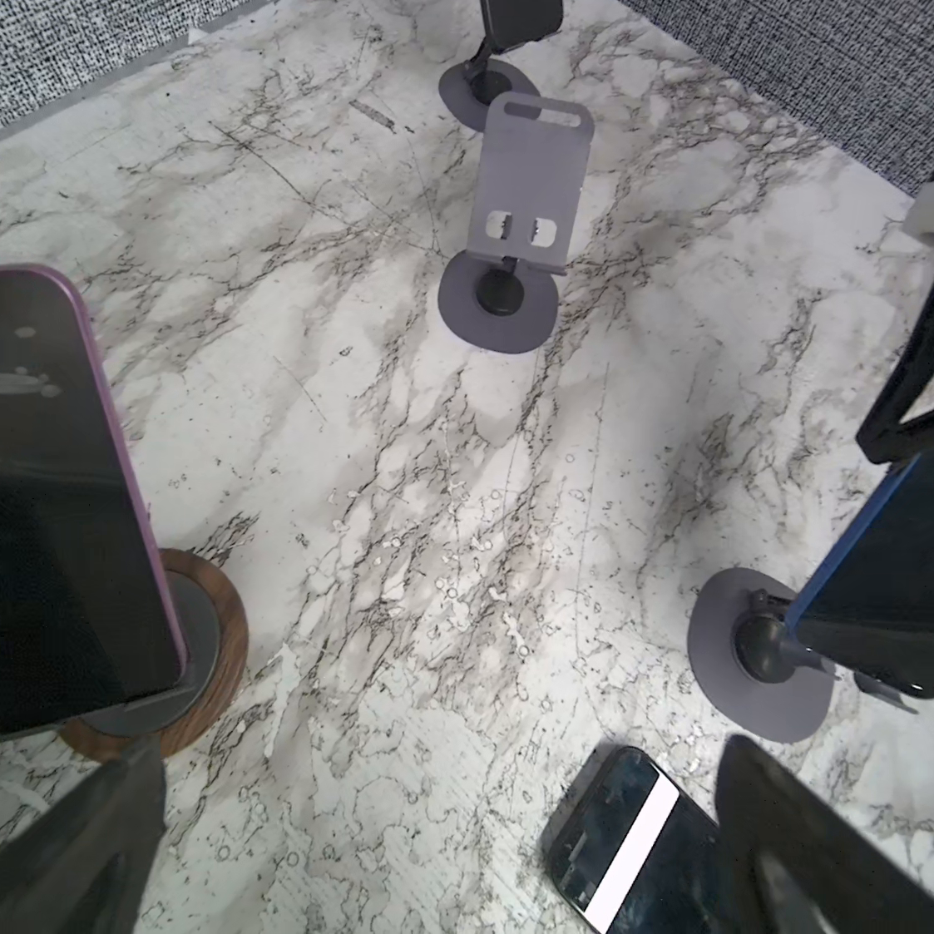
Operator: Which way — left or right — should the gripper slide to line up with the grey phone stand at 499,291?
A) left
B) right
Robot: B
Operator: Which horizontal direction does the dark round stand at 776,696 take toward the grey phone stand at 499,291 in this image, right or left?
A) left
B) right
Robot: A
Operator: relative to the grey phone stand at 499,291, is the dark round stand at 776,696 down or up in the photo
A) down
B) up
Robot: A
